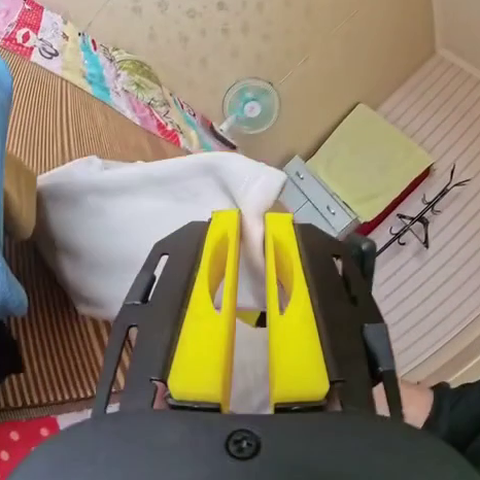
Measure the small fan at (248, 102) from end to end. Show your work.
True size ~ 34.7 cm
Endpoints: (248, 78), (248, 134)
Size in the image = 134 - 78 = 56 px
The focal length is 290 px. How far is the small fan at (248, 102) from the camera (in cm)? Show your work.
Distance from the camera = focal length * true size / size in the image = 290 * 34.7 / 56 = 179.7 cm
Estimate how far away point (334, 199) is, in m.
2.500
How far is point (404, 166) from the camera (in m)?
2.399
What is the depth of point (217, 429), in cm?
4.8
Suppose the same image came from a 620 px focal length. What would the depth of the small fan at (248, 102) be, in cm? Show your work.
Distance from the camera = focal length * true size / size in the image = 620 * 34.7 / 56 = 384.2 cm
